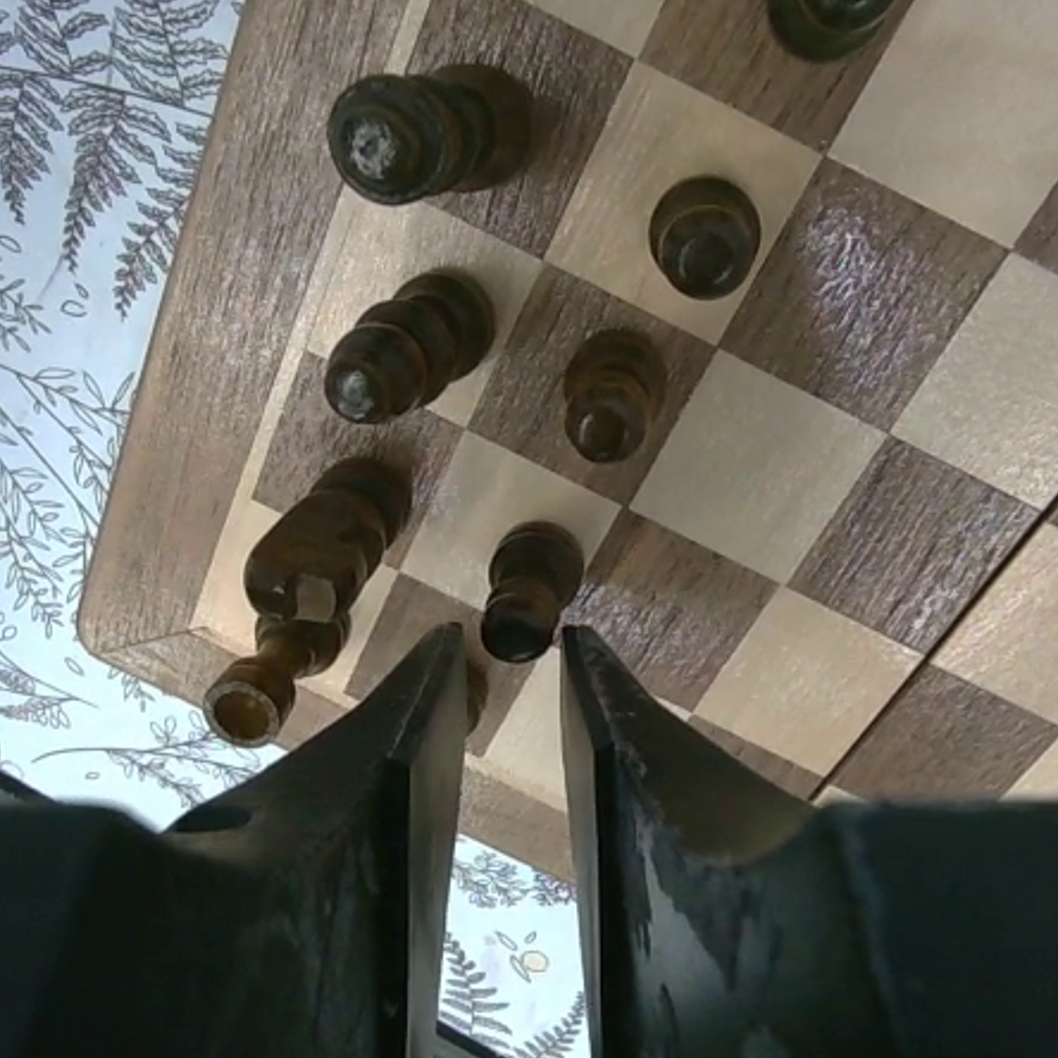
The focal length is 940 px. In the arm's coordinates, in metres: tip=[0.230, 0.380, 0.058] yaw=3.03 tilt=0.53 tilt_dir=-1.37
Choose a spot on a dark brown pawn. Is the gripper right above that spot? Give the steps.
Dark brown pawn: at (537, 563)
Where the gripper would land: (506, 653)
Offset right in the picture ≈ 0.004 m
Offset up in the picture ≈ 0.012 m
Picture right, in the arm's axes = (cos(yaw), sin(yaw)) = (cos(3.03), sin(3.03)) = (-0.994, 0.111)
Picture up, in the arm's axes = (-sin(yaw), cos(yaw)) = (-0.111, -0.994)
Move = offset right × picture right + offset up × picture up = 0.004 × (-0.994, 0.111) + 0.012 × (-0.111, -0.994) = (-0.005, -0.011) m
Target = tip + move = (0.230, 0.380) + (-0.005, -0.011) = (0.225, 0.369) m
Distance to move = √((-0.005)² + (-0.011)²) = 0.012 m
Lined up (within 0.02 m)? 0.012 < 0.02, so yes
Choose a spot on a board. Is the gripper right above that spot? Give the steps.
Board: at (932, 539)
Where the gripper would land: (506, 653)
Offset right in the picture ≈ 0.067 m
Offset up in the picture ≈ 0.016 m
Picture right, in the arm's axes = (cos(yaw), sin(yaw)) = (cos(3.03), sin(3.03)) = (-0.994, 0.111)
Picture up, in the arm's axes = (-sin(yaw), cos(yaw)) = (-0.111, -0.994)
Move = offset right × picture right + offset up × picture up = 0.067 × (-0.994, 0.111) + 0.016 × (-0.111, -0.994) = (-0.068, -0.008) m
Target = tip + move = (0.230, 0.380) + (-0.068, -0.008) = (0.162, 0.372) m
Distance to move = √((-0.068)² + (-0.008)²) = 0.068 m
Lined up (within 0.02 m)? 0.068 ≥ 0.02, so no
